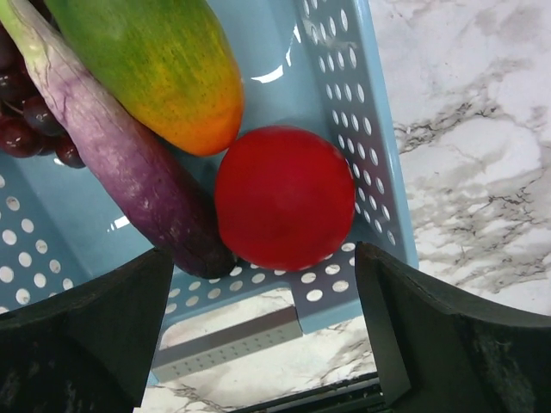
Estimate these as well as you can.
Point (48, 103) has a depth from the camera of 145 mm.
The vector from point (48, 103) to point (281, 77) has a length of 124 mm.
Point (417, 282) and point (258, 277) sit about 127 mm from each other.
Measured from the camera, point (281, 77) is 205 mm away.
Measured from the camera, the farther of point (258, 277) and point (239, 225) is point (258, 277).
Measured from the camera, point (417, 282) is 96 mm away.
